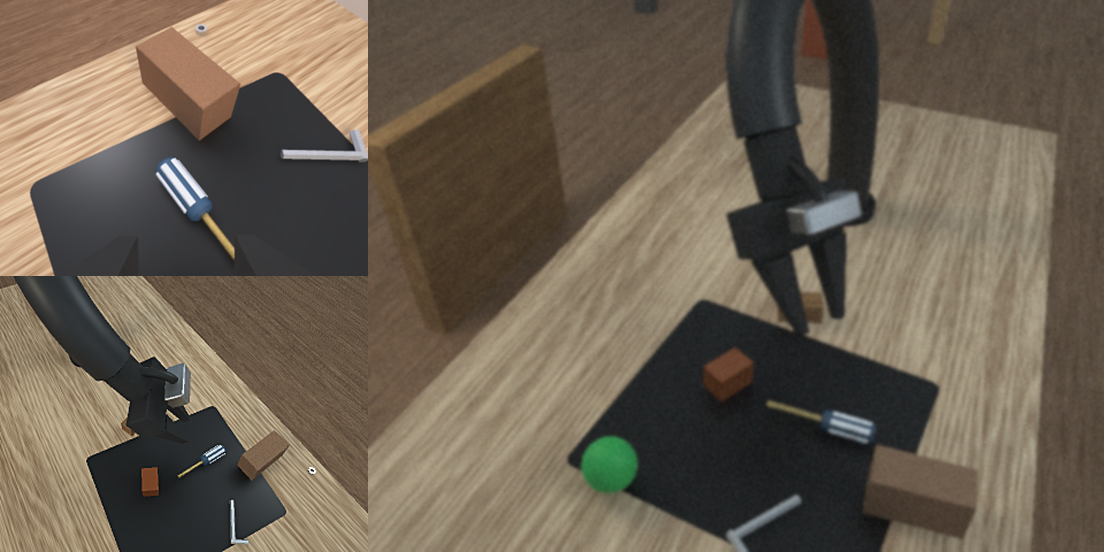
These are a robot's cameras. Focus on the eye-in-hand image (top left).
Is the hex key at (332, 155) further away from the camera than the nut at (201, 30)?
(A) Yes
(B) No
B
The hex key at (332, 155) and the nut at (201, 30): distance?
(A) 212 millimeters
(B) 362 millimeters
A
Now determine: the point at (115, 174) or the screwdriver at (190, 197), which is farther from the camera?
(A) the point at (115, 174)
(B) the screwdriver at (190, 197)
A
Report the depth value at the box at (187, 82).
(A) 491 millimeters
(B) 224 millimeters
B
how far is it the screwdriver at (190, 197) to the box at (187, 82)
(A) 189 millimeters
(B) 96 millimeters
B
Relative to the camera, is the point at (205, 85) nearer than the point at (110, 19)?
(A) No
(B) Yes
B
Camera-to-point at (364, 198) range?
(A) 228 millimeters
(B) 817 millimeters
(C) 431 millimeters
(D) 1546 millimeters
A
between the point at (120, 39) and the point at (158, 181) which is further from camera
(A) the point at (120, 39)
(B) the point at (158, 181)
A
